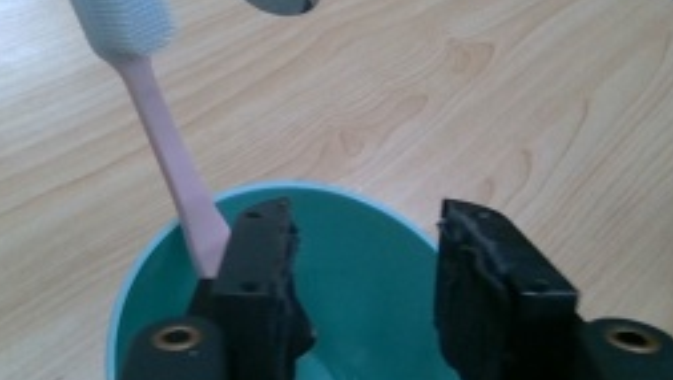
Prompt: If I'm looking through this camera, how far away is point (323, 237) (cm)?
Response: 16.8cm

Prompt: Tell me the distance from the viewpoint to point (413, 272). I need it in cm.
Response: 15.7cm

Prompt: Point (669, 373) is how far from the camera (cm)?
Response: 6.6cm

Prompt: Point (400, 357) closer than 13cm to the lens?
Response: no

Prompt: Depth to point (645, 152), please. I need it in cm.
Response: 34.8cm

Prompt: At what distance from the camera does point (280, 107) appear (cm)?
Response: 29.4cm

Prompt: how about point (283, 65), is it farther than 60cm from the camera
Response: no

Prompt: How far apart, point to point, are point (283, 65) and point (280, 107) (cm)?
Response: 3.0cm

